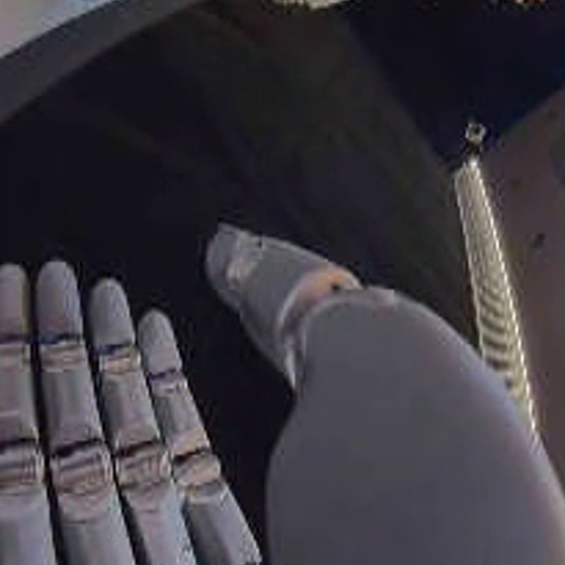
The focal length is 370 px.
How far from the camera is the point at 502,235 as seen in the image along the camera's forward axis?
2480 millimetres

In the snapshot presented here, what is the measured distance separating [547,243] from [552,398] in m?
0.900

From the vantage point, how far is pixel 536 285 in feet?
6.692

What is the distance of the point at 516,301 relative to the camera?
2112 millimetres

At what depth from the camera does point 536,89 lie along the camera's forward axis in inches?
105.54

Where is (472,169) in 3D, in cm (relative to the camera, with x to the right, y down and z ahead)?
(169.3, -86.6, 310.1)

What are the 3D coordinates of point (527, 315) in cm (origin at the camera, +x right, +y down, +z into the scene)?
(149.3, 10.5, 198.9)

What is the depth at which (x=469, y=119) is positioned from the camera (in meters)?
3.003

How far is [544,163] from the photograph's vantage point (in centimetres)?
240.8

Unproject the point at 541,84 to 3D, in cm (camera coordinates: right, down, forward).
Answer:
(217.6, -145.3, 264.5)

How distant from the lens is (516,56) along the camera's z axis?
102.07 inches

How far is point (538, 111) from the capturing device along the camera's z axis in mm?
2701

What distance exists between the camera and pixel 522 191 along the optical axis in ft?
8.215
